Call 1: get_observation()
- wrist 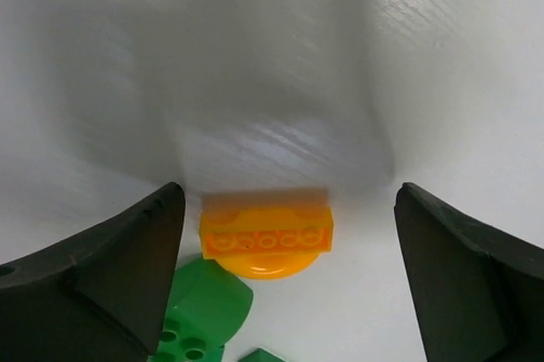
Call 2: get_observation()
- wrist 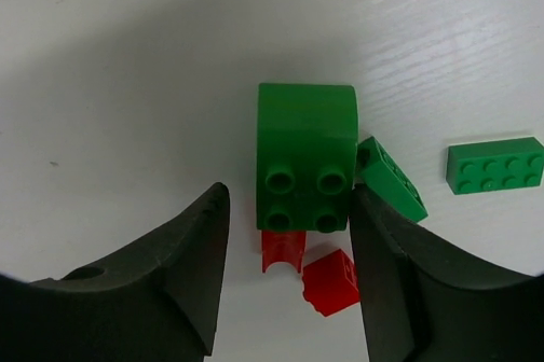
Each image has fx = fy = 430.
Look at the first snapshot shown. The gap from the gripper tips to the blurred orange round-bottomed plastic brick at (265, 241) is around two centimetres.
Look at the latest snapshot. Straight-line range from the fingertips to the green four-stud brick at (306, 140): three centimetres.
